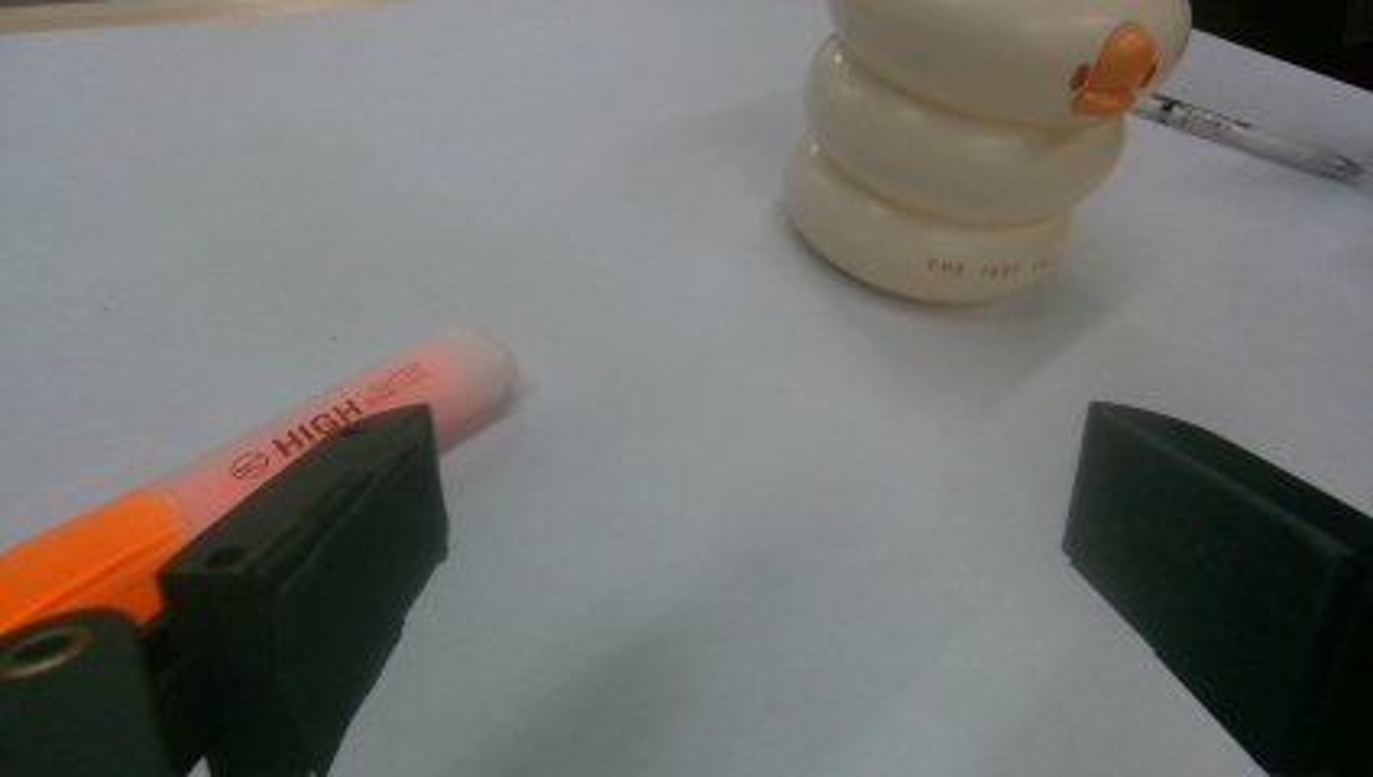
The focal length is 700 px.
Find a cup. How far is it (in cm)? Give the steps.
Position in the image: (953, 166)
Edge pixels: (794, 152), (1118, 152)
Size in pixels = 1118 - 794 = 324 px
Actual size ≈ 9.7 cm
Distance = focal length · actual size / size in pixels = 700 · 9.7 / 324 = 21.0 cm
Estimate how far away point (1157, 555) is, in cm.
7.7
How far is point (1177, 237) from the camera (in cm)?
29.0
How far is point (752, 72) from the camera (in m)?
0.355
